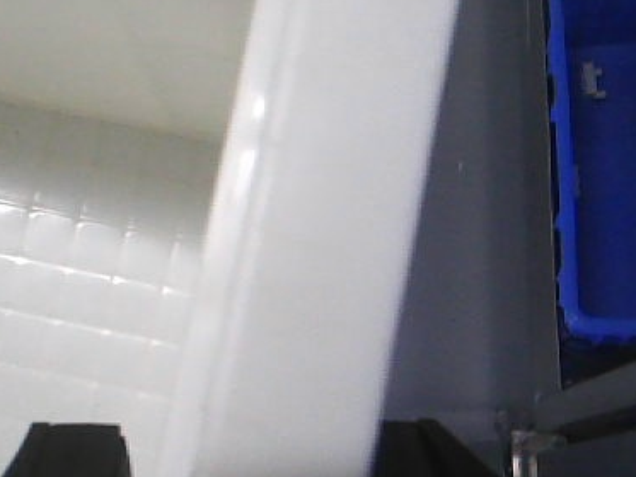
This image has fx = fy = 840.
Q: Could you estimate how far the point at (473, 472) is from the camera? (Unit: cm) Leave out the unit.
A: 10
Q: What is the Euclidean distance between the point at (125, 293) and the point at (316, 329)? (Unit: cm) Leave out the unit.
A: 21
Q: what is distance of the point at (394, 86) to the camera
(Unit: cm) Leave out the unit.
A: 10
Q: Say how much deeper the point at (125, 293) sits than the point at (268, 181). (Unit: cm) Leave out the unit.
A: 19
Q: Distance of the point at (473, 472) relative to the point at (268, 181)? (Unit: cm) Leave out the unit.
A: 4
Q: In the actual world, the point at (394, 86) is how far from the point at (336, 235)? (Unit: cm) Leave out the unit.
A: 2
